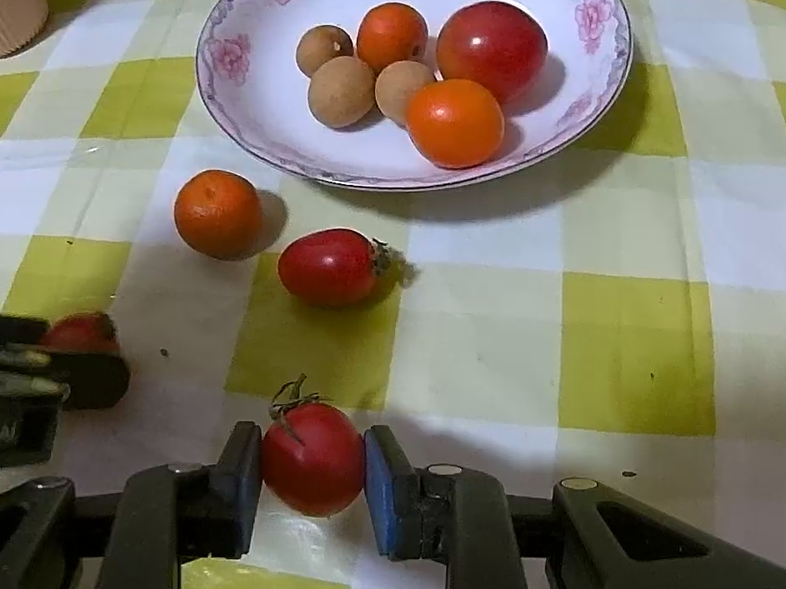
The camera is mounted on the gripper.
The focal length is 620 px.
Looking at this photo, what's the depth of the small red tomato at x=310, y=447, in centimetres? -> 13.5cm
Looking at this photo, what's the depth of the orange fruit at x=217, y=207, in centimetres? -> 22.1cm
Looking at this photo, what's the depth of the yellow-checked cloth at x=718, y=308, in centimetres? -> 18.4cm
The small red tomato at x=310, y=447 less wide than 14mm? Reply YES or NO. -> NO
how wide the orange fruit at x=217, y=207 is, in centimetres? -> 3.4cm
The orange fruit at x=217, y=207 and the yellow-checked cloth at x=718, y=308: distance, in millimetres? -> 184mm
